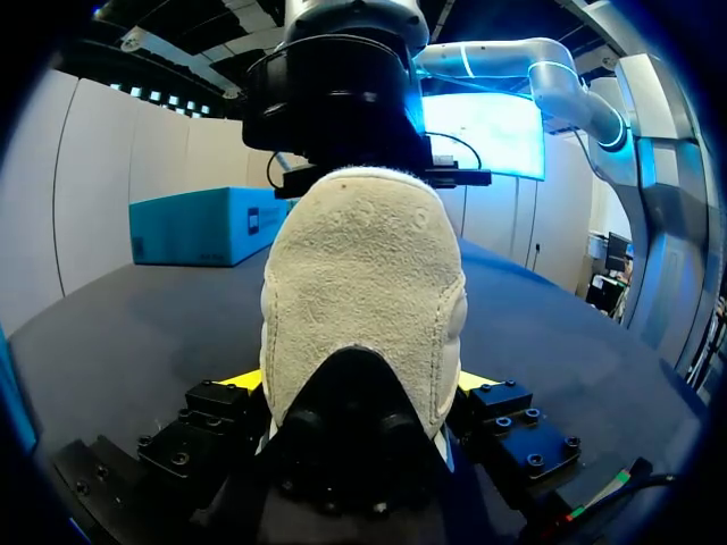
- Quick sanity check: point 535,430 more than 9.4 centimetres out from the camera?
= no
- Say which is more distant from the camera: point 318,360 or point 558,246.
= point 558,246
- Camera-to-point 468,257 range? In cm, please. Number only.
= 56.4
